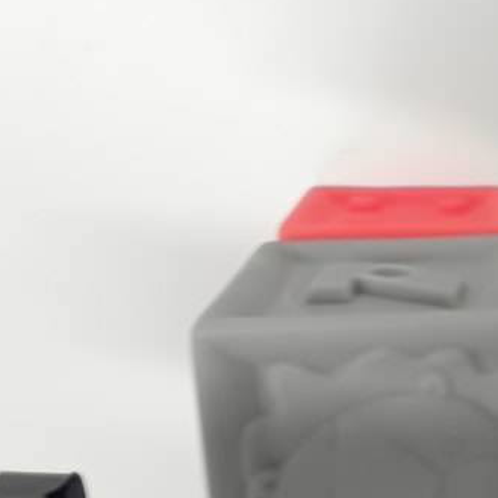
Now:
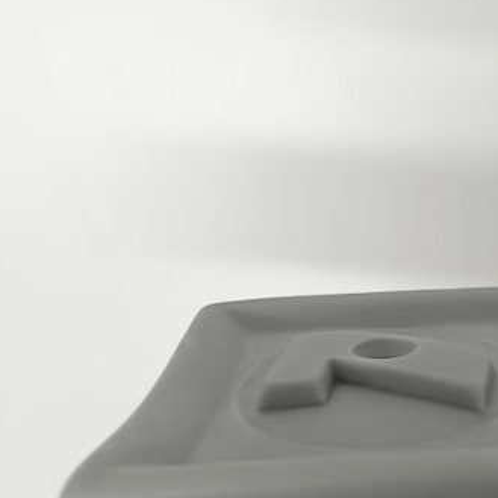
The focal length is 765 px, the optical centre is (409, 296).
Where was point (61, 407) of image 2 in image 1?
out of view
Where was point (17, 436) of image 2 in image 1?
out of view
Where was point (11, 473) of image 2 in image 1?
out of view
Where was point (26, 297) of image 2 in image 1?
out of view
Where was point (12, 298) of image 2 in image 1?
out of view
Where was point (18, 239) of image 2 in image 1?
out of view
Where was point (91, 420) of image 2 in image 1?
out of view
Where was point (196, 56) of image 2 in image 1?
out of view
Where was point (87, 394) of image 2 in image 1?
out of view
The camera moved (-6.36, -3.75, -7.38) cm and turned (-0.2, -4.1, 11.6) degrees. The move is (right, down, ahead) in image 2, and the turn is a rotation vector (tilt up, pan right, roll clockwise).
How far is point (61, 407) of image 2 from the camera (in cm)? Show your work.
In image 1: out of view, so can't triangulate
Estimated depth: about 29.2 cm
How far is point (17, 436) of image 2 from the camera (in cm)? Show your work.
In image 1: out of view, so can't triangulate
Estimated depth: about 29.5 cm
